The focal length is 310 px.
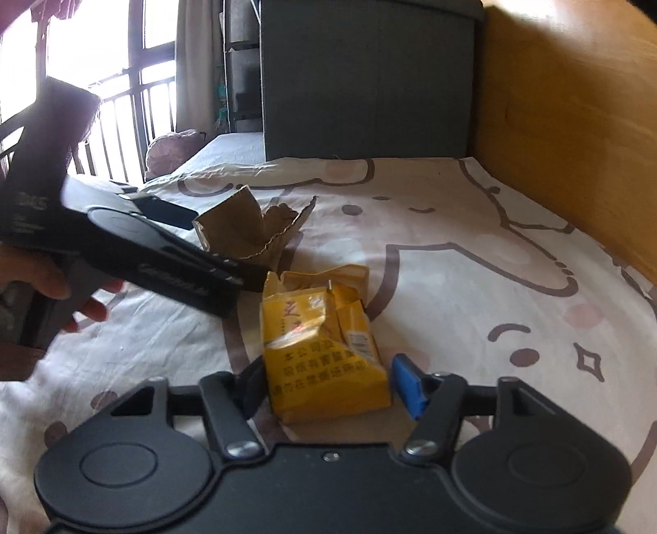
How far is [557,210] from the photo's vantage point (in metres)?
0.316

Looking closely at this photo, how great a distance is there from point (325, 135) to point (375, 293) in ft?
1.041

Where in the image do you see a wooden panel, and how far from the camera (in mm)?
[575, 136], 251 mm

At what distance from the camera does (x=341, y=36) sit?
335 millimetres

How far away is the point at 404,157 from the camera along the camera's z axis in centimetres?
46.4

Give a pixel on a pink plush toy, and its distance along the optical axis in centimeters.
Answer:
(173, 148), 111.8 centimeters

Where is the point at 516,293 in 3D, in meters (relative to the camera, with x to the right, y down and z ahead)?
(0.144, 0.006, 0.214)

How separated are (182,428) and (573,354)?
0.776ft

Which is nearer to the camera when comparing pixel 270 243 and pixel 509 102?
pixel 270 243

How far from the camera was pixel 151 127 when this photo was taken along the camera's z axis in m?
1.486

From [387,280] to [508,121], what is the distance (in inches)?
14.20

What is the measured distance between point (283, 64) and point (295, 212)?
271 millimetres

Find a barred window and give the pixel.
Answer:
(123, 99)

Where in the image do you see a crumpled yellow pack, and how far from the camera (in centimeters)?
[325, 357], 11.7 centimeters

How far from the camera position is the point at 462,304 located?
0.675 feet

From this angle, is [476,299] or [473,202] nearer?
[476,299]

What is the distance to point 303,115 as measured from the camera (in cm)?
40.3

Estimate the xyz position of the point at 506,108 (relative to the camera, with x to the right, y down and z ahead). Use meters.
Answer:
(0.263, -0.272, 0.359)

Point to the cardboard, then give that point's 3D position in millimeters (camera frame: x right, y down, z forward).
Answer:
(251, 230), at (-69, -44, 240)

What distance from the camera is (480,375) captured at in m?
0.154

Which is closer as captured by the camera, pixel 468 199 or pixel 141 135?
pixel 468 199

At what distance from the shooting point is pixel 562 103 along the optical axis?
252 millimetres

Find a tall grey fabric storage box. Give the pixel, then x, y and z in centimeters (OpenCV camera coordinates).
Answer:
[370,78], at (5.1, -30.9, 38.1)
